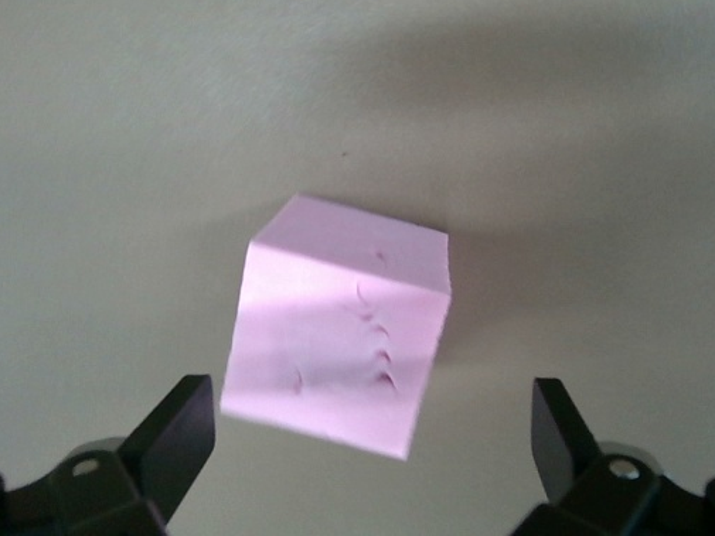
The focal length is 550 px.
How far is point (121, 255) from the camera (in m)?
0.230
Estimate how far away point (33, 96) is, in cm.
21.5
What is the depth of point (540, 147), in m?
0.209
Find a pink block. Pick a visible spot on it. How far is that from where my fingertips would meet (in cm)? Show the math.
Where the fingertips would meet: pixel (372, 409), depth ≈ 16.4 cm
Pink block: pixel (343, 299), depth ≈ 16.7 cm
Ahead = object depth − fingertip depth = 16.7 − 16.4 = 0.3 cm
Right of the fingertips ≈ -0.9 cm
Down from the fingertips ≈ -3.3 cm
Distance = √(ahead² + right² + down²) = √(0.3² + (-0.9)² + (-3.3)²) = 3.4 cm
